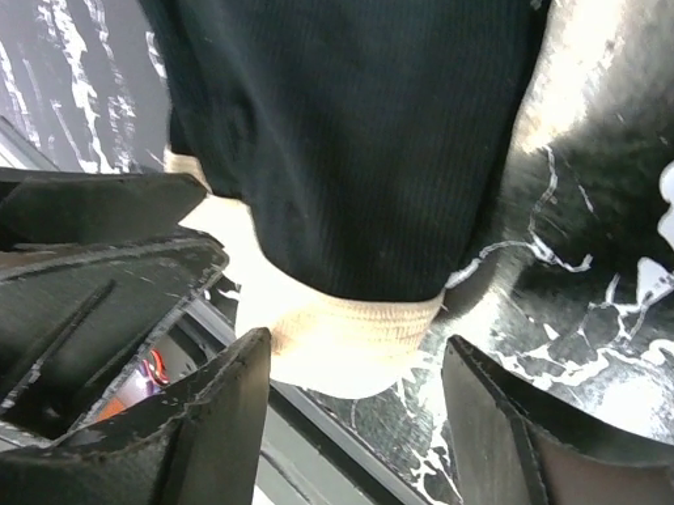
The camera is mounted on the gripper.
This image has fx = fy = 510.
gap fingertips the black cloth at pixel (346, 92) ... 7.0 centimetres
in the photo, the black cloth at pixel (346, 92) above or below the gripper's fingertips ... above
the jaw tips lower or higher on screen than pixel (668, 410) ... higher
